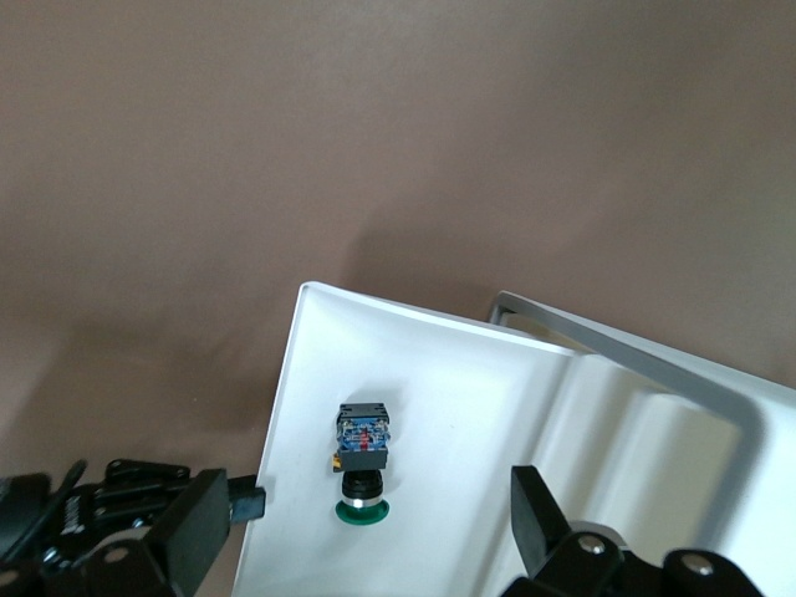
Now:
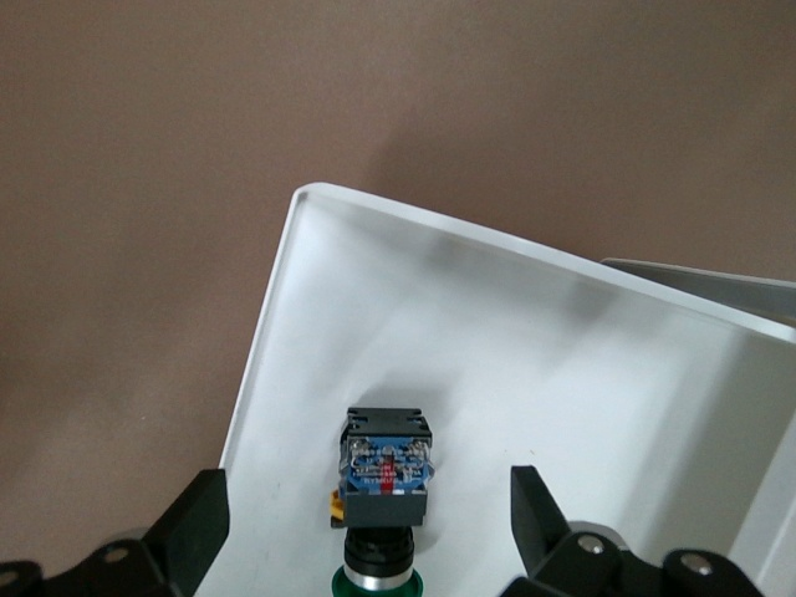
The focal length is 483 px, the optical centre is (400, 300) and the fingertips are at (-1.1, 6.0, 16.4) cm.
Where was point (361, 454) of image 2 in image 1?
[348, 428]
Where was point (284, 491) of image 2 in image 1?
[303, 458]
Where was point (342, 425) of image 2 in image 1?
[337, 414]
